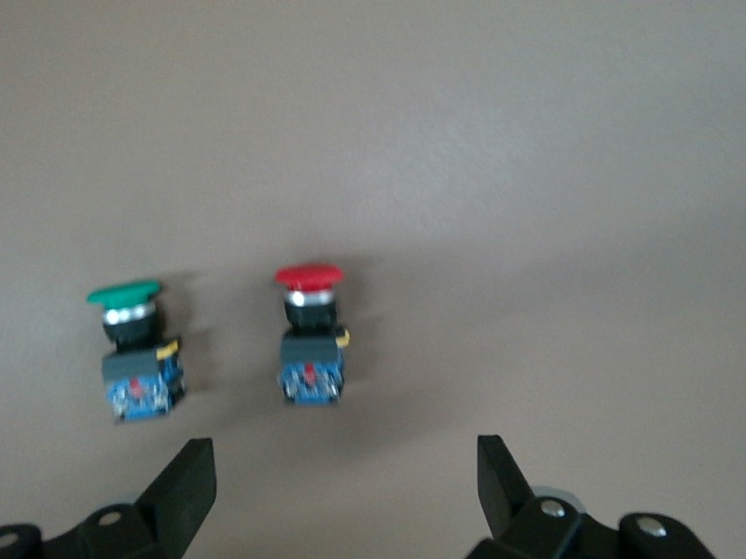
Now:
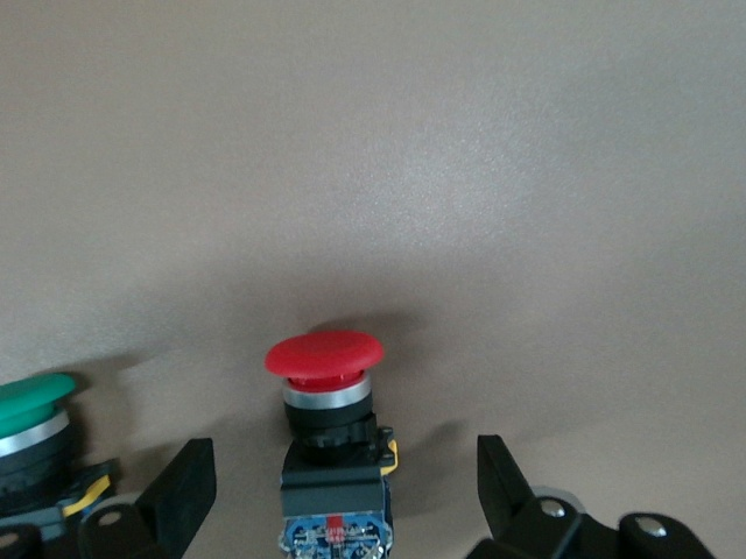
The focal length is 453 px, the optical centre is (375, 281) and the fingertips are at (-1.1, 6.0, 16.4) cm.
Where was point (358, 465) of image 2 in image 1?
[324, 337]
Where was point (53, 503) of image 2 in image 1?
[150, 347]
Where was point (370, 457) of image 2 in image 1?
[331, 333]
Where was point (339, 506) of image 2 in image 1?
[312, 360]
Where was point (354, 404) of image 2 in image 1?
[324, 304]
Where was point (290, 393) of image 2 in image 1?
[288, 295]
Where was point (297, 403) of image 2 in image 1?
[291, 301]
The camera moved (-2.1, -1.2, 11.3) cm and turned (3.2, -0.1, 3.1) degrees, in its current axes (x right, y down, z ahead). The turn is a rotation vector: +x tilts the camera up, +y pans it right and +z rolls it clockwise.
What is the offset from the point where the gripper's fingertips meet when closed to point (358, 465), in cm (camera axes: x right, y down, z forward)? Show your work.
Match in image 1: (324, 337)
Lens distortion: small
Without the rotation = (324, 337) rotated by (-3.2, 0.1, -3.1) degrees = (328, 366)
Disparity in y = 366 - 465 = -99 px
Pixels from centre = 366 - 281 = 85 px
Depth = (focal length * move down - pixels from centre * move ahead) / disparity = (453 * (-1.2) - 85 * 11.3) / (-99) = (-543.6 - 960.5) / (-99) = -1504.1 / (-99) = 15.2 cm
Right of the camera = (x - centre x) * depth / focal length = (358 - 375) * 15.2 / 453 = -0.6 cm
Down from the camera = (y - centre y) * depth / focal length = (465 - 281) * 15.2 / 453 = 6.2 cm
Offset = (right, down, depth) - fingertips = (-0.6, 6.2, 15.2) - (-1.1, 6.0, 16.4) = (0.5, 0.2, -1.2) cm
Between the fingers? yes
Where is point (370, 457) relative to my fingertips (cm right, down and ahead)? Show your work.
Match in image 1: (331, 333)
Lens distortion: small
Without the rotation = (331, 333) rotated by (-3.2, 0.1, -3.1) degrees = (335, 361)
Disparity in y = 361 - 457 = -96 px
Pixels from centre = 361 - 281 = 80 px
Depth = (focal length * move down - pixels from centre * move ahead) / disparity = (453 * (-1.2) - 80 * 11.3) / (-96) = (-543.6 - 904) / (-96) = -1447.6 / (-96) = 15.1 cm
Right of the camera = (x - centre x) * depth / focal length = (370 - 375) * 15.1 / 453 = -0.2 cm
Down from the camera = (y - centre y) * depth / focal length = (457 - 281) * 15.1 / 453 = 5.9 cm
Offset = (right, down, depth) - fingertips = (-0.2, 5.9, 15.1) - (-1.1, 6.0, 16.4) = (0.9, -0.1, -1.3) cm
Between the fingers? yes
